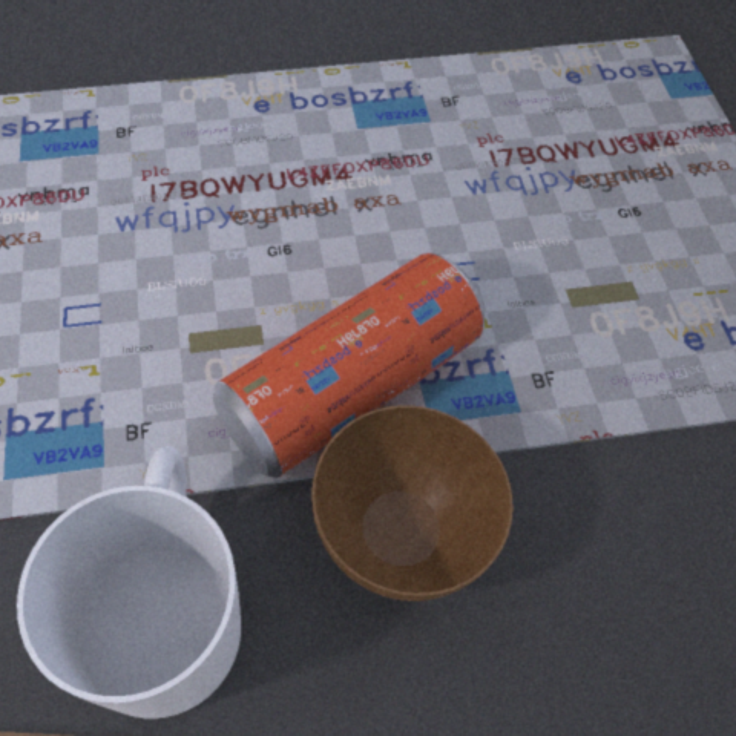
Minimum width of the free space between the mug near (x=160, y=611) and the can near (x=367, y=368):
29mm
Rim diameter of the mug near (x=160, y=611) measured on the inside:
74mm
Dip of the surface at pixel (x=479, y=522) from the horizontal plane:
56 deg
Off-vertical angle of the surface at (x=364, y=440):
20 deg
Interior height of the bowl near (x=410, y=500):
43mm
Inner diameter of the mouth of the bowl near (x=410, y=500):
83mm
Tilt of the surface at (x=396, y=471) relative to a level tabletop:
44 deg
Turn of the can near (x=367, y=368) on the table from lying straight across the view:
39 deg
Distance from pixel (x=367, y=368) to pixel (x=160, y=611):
141mm
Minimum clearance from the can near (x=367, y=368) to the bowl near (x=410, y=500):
8mm
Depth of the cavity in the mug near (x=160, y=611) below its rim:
68mm
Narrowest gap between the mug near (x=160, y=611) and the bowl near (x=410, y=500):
38mm
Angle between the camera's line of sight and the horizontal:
60 deg
